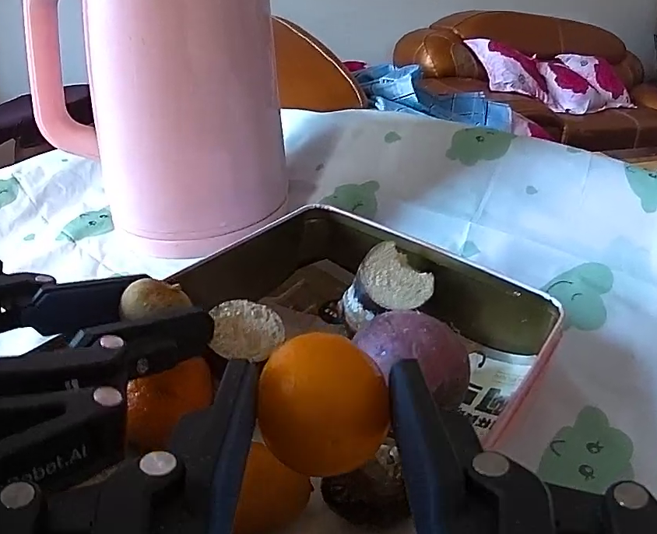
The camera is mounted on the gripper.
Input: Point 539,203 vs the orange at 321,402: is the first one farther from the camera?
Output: Yes
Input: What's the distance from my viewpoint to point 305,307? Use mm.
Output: Approx. 258 mm
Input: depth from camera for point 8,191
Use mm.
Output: Approx. 360 mm
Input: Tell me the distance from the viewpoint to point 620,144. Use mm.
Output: Approx. 2147 mm
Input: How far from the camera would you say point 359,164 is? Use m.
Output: Approx. 0.37 m
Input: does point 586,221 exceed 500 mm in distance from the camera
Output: No
